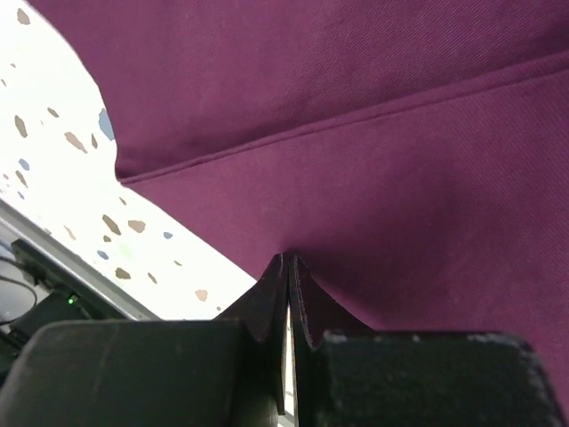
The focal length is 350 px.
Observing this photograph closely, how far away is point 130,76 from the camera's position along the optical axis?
0.592 feet

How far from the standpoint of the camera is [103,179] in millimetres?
254

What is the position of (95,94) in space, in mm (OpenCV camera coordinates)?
(-117, -74, 207)

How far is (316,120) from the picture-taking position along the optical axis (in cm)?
14.9

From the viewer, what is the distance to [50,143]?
25.9 cm

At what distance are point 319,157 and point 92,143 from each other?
17.6cm

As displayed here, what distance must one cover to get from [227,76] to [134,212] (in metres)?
0.149

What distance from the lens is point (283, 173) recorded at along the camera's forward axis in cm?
14.9

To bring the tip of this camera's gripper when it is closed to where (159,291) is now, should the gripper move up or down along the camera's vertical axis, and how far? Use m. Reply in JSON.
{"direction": "down", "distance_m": 0.047}

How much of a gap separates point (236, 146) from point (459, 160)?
0.100 meters

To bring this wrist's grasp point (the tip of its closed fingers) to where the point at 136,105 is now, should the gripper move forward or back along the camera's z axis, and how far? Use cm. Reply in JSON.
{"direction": "forward", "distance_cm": 4.0}

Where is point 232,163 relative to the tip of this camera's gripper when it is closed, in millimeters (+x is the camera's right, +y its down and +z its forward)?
(-26, -43, 10)

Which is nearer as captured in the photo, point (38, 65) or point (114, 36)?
point (114, 36)

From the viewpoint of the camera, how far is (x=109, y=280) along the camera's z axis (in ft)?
1.155

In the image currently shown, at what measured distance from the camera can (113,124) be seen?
0.204m

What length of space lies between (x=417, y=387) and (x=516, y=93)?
0.108 meters

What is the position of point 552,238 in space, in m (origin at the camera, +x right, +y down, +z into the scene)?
(0.090, 0.007, 0.120)

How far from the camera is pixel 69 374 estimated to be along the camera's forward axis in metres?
0.031

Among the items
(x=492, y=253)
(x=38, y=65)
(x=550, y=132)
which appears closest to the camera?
(x=550, y=132)

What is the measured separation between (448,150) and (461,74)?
0.085 feet

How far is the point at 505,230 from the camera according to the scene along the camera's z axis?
0.125m

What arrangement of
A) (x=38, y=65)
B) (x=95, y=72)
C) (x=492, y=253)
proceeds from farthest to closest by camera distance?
(x=38, y=65), (x=95, y=72), (x=492, y=253)

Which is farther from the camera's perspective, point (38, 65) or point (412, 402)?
point (38, 65)

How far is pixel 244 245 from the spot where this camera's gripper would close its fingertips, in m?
0.040

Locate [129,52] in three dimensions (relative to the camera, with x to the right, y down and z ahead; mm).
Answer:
(-81, -83, 172)

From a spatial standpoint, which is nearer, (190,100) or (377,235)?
(377,235)
